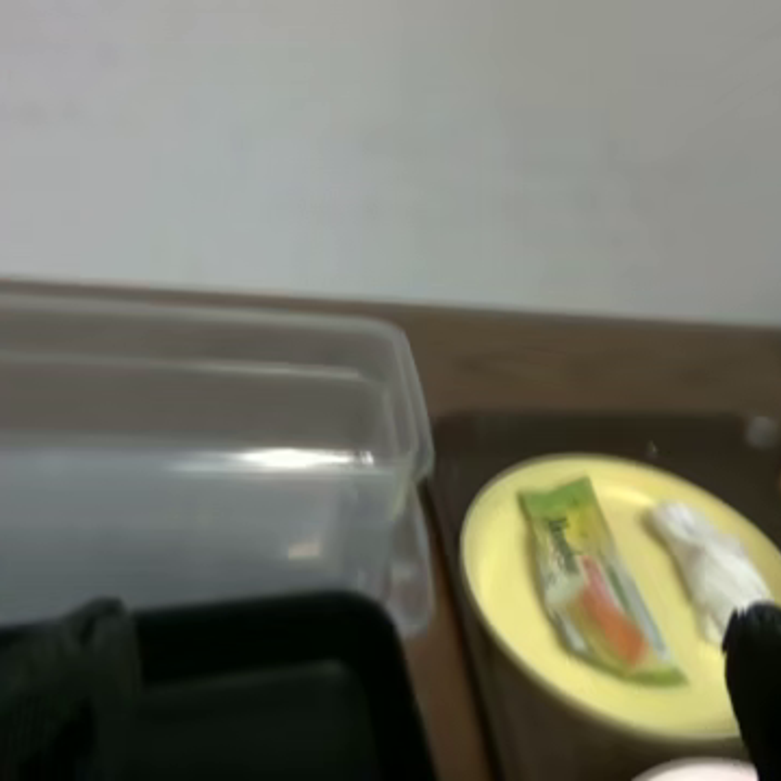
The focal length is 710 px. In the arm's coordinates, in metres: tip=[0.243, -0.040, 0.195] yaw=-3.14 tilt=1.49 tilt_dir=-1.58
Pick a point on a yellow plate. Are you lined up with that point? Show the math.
Yellow plate: at (680, 712)
Spot straight below the gripper: below the picture
Error right in the picture ≈ 0.142 m
Error up in the picture ≈ 0.133 m
Picture right, in the arm's axes = (cos(yaw), sin(yaw)) = (cos(-3.14), sin(-3.14)) = (-1.000, -0.002)
Picture up, in the arm's axes = (-sin(yaw), cos(yaw)) = (0.002, -1.000)
Move = error right × picture right + error up × picture up = 0.142 × (-1.000, -0.002) + 0.133 × (0.002, -1.000) = (-0.142, -0.133) m
New position = tip + move = (0.243, -0.040) + (-0.142, -0.133) = (0.101, -0.173) m
Length of the move = √((-0.142)² + (-0.133)²) = 0.195 m
Lined up (within 0.02 m)? 0.195 ≥ 0.02, so no
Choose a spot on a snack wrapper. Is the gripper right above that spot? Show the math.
Snack wrapper: at (593, 604)
Spot straight below the gripper: below the picture
Error right in the picture ≈ 0.110 m
Error up in the picture ≈ 0.187 m
Picture right, in the arm's axes = (cos(yaw), sin(yaw)) = (cos(-3.14), sin(-3.14)) = (-1.000, -0.002)
Picture up, in the arm's axes = (-sin(yaw), cos(yaw)) = (0.002, -1.000)
Move = error right × picture right + error up × picture up = 0.110 × (-1.000, -0.002) + 0.187 × (0.002, -1.000) = (-0.110, -0.187) m
New position = tip + move = (0.243, -0.040) + (-0.110, -0.187) = (0.133, -0.227) m
Length of the move = √((-0.110)² + (-0.187)²) = 0.217 m
Lined up (within 0.02 m)? 0.217 ≥ 0.02, so no
